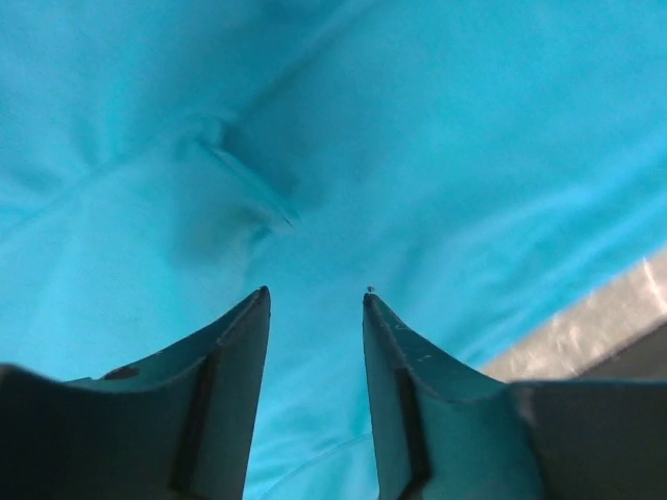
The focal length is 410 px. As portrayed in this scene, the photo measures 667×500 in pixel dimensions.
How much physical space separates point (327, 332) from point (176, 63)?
0.501 ft

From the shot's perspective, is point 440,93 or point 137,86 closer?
point 137,86

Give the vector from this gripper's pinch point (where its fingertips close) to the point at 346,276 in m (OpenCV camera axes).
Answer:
(0.013, -0.005, 0.062)

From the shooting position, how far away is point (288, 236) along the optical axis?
0.188 m

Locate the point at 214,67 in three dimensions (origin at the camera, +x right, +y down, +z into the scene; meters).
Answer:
(-0.040, -0.064, 0.139)

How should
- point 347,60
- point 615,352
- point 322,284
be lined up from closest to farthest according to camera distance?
point 347,60 → point 322,284 → point 615,352

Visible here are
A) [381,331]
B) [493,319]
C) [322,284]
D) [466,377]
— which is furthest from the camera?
[493,319]

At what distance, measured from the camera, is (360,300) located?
224mm

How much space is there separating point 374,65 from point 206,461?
0.144 meters

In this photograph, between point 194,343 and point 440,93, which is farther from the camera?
point 440,93

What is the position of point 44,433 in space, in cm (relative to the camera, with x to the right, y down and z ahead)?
(-2.8, 1.8, 4.0)

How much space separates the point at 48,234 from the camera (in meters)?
0.156

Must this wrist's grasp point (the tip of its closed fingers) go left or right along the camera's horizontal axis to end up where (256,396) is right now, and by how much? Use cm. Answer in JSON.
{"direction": "left", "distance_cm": 1.8}

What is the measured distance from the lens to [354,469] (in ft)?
1.066

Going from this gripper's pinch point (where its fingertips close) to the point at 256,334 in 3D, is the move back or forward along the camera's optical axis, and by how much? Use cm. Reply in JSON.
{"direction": "back", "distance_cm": 2.4}

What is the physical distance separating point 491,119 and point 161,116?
0.461 ft

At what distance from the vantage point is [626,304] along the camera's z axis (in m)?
0.317

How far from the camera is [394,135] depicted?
0.577ft

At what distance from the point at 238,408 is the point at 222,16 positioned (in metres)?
0.121

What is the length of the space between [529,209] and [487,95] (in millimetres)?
77

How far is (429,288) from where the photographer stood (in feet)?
0.768

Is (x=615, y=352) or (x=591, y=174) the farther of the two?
(x=615, y=352)

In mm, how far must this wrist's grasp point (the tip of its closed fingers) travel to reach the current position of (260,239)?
49

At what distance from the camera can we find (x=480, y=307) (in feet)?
0.842

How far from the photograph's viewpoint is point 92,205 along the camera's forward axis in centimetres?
15.5

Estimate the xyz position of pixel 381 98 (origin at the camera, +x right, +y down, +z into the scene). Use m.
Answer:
(0.020, -0.063, 0.165)

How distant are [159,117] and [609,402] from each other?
5.79 inches
